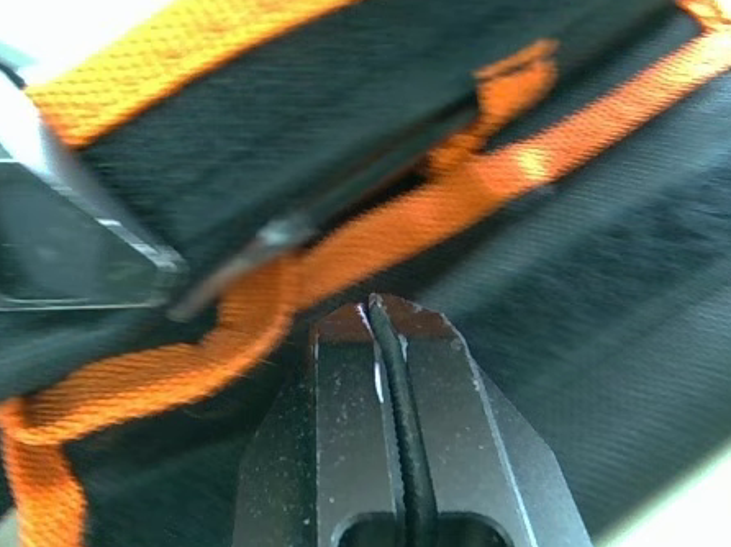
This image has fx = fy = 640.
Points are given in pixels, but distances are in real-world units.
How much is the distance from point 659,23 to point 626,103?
2.2cm

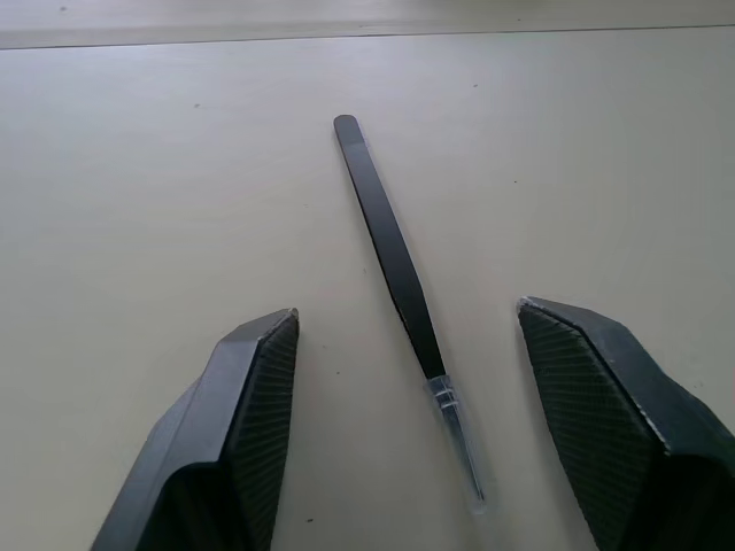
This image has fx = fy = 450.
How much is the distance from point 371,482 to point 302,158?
8.9cm

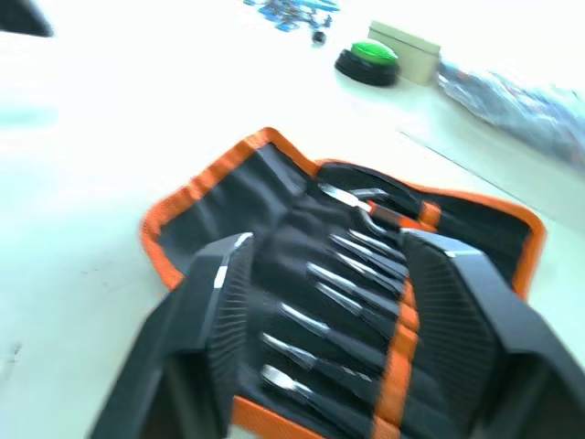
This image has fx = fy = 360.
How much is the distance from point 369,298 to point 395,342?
2.6cm

